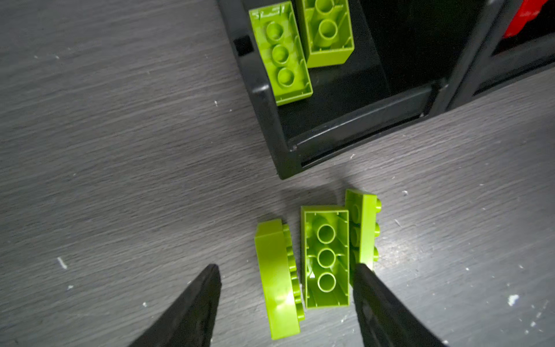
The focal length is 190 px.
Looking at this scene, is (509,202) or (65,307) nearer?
(65,307)

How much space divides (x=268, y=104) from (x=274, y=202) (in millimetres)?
87

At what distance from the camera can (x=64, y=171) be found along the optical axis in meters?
0.145

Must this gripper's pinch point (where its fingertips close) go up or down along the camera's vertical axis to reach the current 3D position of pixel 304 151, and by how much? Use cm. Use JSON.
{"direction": "up", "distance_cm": 5.9}

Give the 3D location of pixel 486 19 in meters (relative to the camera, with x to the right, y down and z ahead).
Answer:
(0.091, -0.062, 0.086)

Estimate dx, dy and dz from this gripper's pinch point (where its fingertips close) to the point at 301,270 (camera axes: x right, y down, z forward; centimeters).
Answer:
(1.4, 2.3, 5.1)

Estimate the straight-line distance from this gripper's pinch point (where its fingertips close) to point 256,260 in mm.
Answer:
65

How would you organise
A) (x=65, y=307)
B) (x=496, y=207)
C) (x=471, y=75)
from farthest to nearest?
(x=496, y=207) → (x=65, y=307) → (x=471, y=75)

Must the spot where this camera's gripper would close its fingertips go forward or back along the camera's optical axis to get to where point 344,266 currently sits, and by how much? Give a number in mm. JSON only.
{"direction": "forward", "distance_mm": 40}

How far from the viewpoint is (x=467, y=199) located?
16.4 centimetres

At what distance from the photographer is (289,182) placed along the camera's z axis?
0.155m

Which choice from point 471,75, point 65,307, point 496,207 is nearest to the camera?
point 471,75

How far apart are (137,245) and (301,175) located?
0.447 ft

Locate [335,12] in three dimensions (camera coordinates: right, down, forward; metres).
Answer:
(0.037, -0.102, 0.137)

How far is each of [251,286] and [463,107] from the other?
22.3 centimetres

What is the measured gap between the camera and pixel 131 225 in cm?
14.8

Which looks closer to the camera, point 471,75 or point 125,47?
point 471,75

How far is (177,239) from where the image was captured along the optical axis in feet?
0.491

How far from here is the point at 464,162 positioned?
16.3 cm

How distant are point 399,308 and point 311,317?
0.371 feet

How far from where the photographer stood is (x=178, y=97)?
150 millimetres

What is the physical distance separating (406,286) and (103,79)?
0.284 metres

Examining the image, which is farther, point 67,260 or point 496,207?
point 496,207

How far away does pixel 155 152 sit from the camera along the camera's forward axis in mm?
149

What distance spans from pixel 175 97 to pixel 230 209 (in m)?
0.092

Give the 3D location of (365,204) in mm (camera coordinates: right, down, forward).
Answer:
(54, 23, 126)

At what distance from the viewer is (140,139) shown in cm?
14.9
